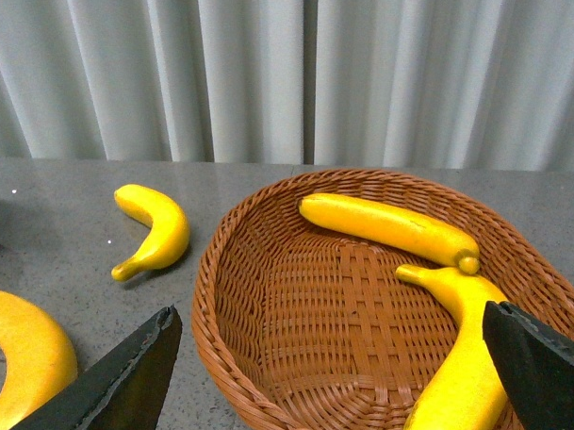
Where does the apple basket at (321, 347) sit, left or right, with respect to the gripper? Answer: Pretty sure it's right.
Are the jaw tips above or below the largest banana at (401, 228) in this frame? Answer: In the frame, the jaw tips are below the largest banana at (401, 228).
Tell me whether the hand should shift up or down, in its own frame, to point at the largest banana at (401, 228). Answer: Move the gripper down.
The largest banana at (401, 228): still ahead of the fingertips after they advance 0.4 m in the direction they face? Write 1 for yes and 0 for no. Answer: 0
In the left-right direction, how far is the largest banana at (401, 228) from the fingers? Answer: My estimate is 9.8 cm to the right.
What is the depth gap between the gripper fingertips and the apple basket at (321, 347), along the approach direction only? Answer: Still 12.2 cm.
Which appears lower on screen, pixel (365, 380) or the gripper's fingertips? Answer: In the 2D image, pixel (365, 380) appears lower than the gripper's fingertips.
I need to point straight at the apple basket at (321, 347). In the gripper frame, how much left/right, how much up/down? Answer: The gripper should go 1.6 cm to the right and 14.6 cm down.
